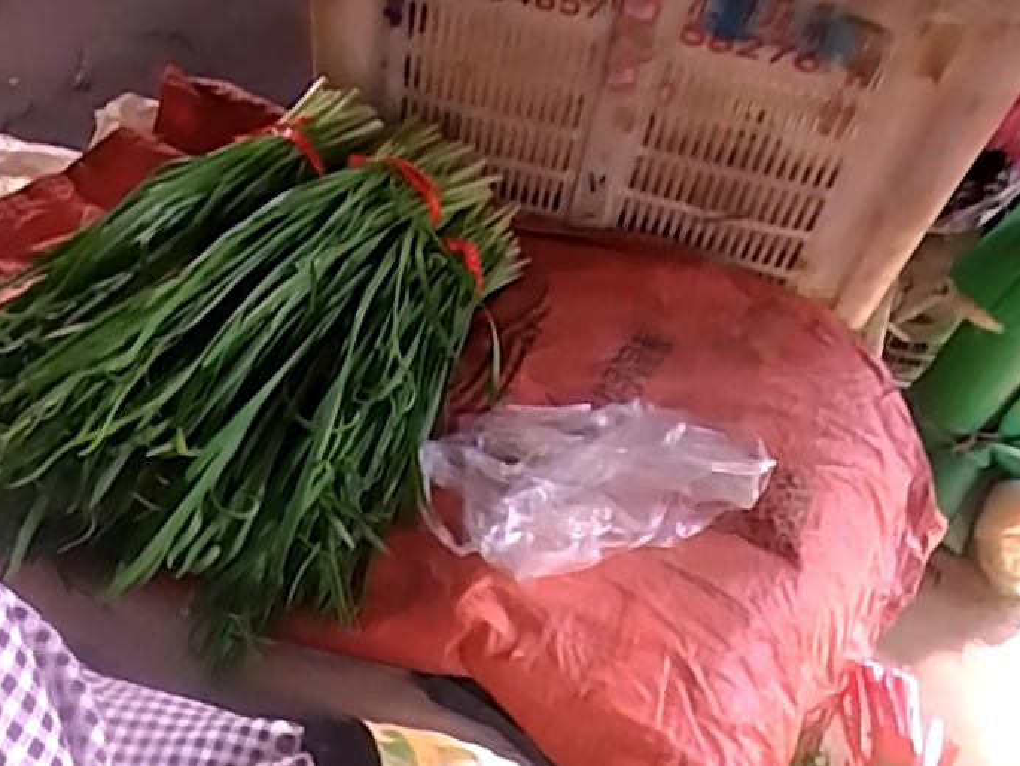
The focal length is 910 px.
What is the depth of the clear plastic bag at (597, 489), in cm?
62.1
